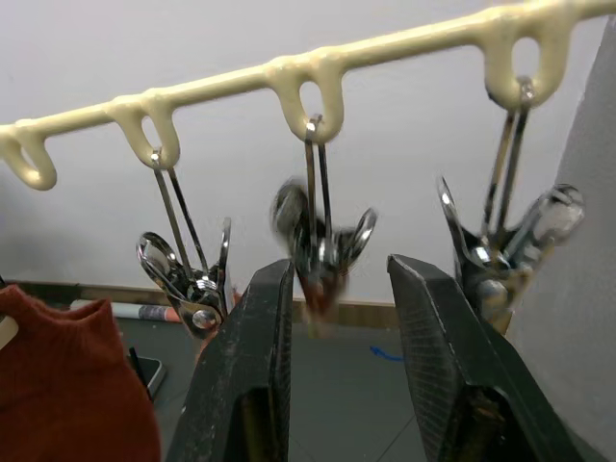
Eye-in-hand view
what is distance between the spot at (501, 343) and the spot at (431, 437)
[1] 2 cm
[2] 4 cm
1
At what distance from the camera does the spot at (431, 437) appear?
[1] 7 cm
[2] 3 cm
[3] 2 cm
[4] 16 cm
1
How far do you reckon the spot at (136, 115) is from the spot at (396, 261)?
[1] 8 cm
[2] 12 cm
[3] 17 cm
2
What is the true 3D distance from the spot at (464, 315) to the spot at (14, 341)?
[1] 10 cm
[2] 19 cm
2
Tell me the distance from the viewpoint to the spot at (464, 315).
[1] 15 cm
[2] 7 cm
2
